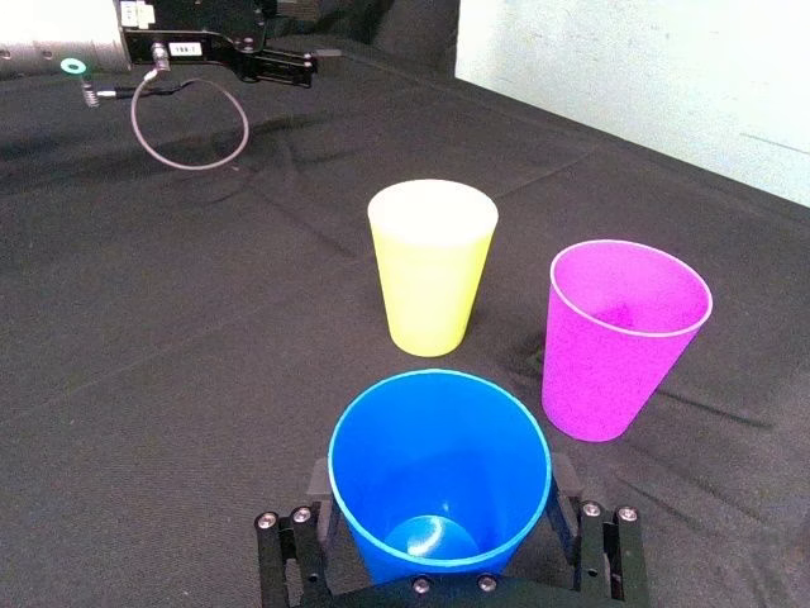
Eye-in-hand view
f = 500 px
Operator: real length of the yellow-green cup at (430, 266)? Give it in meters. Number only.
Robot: 0.095
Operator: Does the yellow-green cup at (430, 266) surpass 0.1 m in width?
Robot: no
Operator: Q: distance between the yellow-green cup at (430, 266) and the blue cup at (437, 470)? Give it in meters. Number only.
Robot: 0.092
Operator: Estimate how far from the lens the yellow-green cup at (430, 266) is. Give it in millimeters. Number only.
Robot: 232
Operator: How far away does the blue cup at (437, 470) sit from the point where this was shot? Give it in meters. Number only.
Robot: 0.188
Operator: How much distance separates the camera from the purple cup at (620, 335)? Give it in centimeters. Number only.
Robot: 18.5
